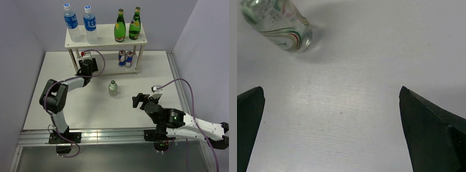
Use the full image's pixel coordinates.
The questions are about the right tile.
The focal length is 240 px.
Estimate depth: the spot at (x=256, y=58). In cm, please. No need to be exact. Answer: Depth: 42 centimeters.
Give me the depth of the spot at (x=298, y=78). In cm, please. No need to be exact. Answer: Somewhere near 39 centimeters.
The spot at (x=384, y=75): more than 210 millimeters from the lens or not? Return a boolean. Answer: true
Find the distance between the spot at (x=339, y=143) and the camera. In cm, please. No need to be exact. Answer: Its depth is about 34 centimeters.
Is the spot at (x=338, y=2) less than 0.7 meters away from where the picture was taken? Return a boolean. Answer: true
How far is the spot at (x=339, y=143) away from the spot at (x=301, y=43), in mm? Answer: Straight line: 163 millimeters.
